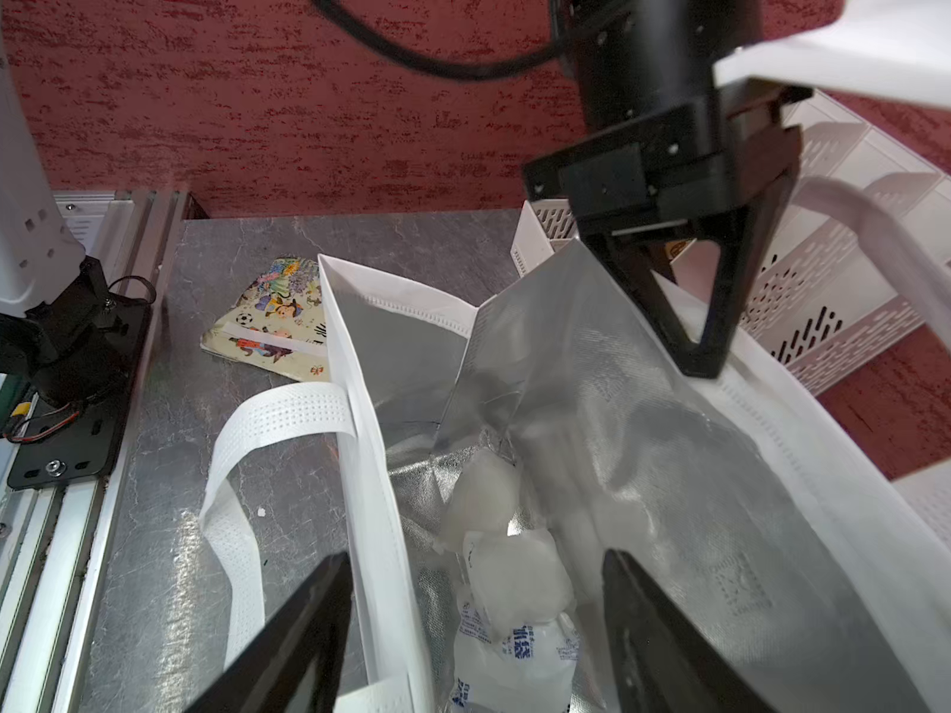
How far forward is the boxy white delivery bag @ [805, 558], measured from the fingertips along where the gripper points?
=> 42 mm.
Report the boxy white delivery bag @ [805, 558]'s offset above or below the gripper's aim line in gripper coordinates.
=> It's 47 mm down in the gripper's frame.
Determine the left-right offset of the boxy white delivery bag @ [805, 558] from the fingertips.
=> Looks like 127 mm right.
